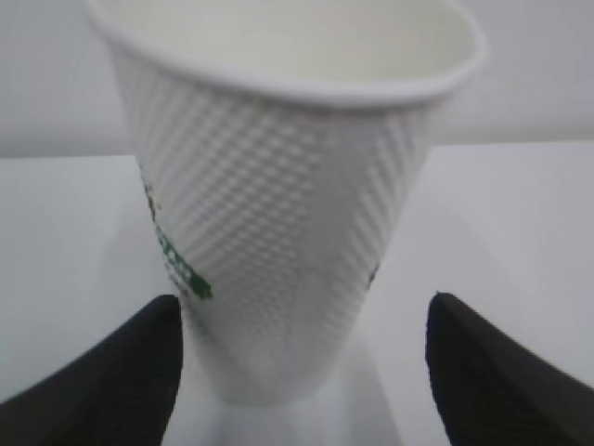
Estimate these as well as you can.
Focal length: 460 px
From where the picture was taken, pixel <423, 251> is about 190 millimetres away.
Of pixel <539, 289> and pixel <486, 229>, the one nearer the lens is pixel <539, 289>.
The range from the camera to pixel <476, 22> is 273 millimetres.
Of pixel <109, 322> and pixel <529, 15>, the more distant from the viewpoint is pixel <529, 15>.
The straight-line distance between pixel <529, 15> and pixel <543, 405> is 273 millimetres.
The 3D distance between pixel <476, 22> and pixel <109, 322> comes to 255 millimetres.
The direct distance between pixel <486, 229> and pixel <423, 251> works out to 37 millimetres.
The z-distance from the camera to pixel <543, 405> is 70 millimetres.
